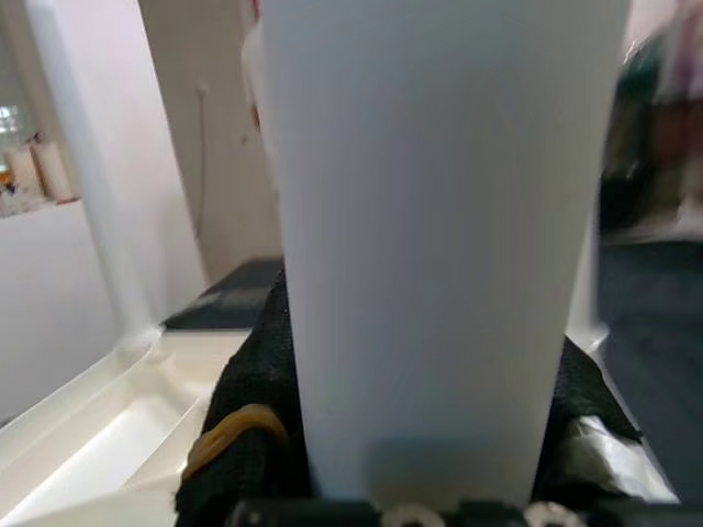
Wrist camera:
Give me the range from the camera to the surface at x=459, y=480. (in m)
About 0.059 metres

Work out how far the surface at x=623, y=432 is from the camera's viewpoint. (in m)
About 0.064 metres

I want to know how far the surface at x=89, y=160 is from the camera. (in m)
About 0.469 metres

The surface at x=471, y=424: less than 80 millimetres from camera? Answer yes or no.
Yes

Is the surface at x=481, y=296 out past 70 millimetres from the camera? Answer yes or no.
No

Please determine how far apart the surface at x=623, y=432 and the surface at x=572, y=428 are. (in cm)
About 0.7 centimetres

